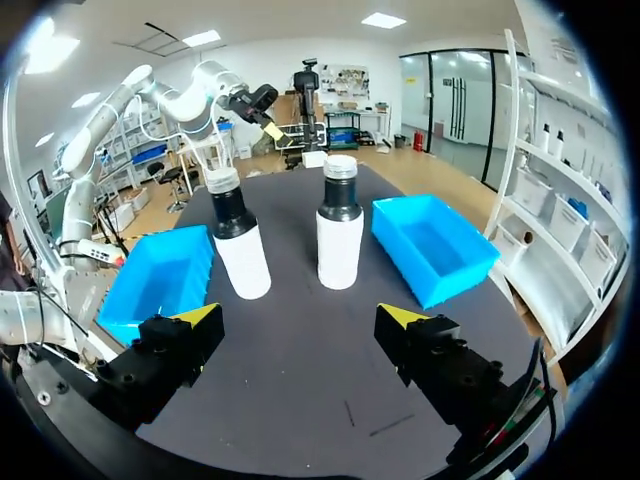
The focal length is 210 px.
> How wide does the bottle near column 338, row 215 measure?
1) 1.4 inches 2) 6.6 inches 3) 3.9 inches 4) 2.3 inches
4
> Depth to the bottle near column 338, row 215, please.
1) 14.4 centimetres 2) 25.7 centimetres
2
